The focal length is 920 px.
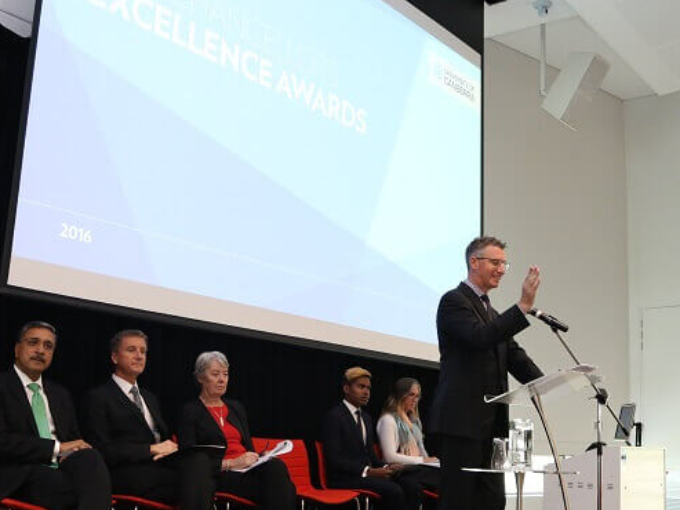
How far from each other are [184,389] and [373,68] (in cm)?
224

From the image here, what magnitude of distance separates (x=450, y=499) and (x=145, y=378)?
5.93 feet

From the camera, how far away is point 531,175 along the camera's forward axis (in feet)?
28.6

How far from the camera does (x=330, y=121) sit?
5.09 metres

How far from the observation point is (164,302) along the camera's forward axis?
4.01 meters

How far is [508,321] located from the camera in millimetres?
3029

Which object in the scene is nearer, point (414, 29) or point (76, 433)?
point (76, 433)

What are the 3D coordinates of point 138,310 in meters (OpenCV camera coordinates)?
(-0.87, 0.24, 3.90)

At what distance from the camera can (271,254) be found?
4574 millimetres

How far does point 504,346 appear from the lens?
3431mm

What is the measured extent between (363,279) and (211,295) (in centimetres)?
121

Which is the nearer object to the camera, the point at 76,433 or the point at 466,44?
the point at 76,433

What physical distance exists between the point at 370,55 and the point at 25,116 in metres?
2.47

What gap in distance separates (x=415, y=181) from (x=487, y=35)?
300cm

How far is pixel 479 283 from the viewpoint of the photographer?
3.43 m

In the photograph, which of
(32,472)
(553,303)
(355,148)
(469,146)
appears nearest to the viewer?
(32,472)

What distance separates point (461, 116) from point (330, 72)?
1498mm

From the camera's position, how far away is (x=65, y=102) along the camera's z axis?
375 centimetres

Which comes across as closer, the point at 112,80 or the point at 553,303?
the point at 112,80

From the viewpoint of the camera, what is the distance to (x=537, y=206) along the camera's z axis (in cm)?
872

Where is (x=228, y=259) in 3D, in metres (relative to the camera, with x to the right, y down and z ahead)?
(-0.53, 0.02, 4.34)

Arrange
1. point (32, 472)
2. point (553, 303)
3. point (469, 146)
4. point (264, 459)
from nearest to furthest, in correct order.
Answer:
1. point (32, 472)
2. point (264, 459)
3. point (469, 146)
4. point (553, 303)

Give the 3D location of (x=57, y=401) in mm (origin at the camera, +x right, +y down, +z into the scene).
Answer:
(-1107, 575, 3533)
